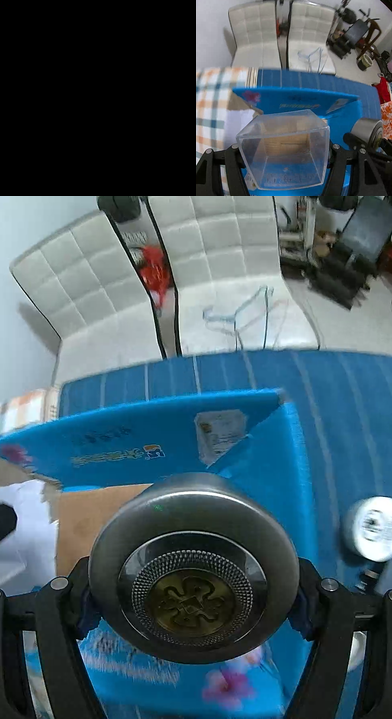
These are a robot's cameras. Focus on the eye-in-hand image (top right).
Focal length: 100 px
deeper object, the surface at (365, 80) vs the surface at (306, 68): The surface at (365, 80).
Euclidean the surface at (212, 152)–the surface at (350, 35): 1886 mm.
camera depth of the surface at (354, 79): 1369 mm.
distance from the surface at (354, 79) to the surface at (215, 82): 1723 mm.
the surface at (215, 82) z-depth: 295 mm.
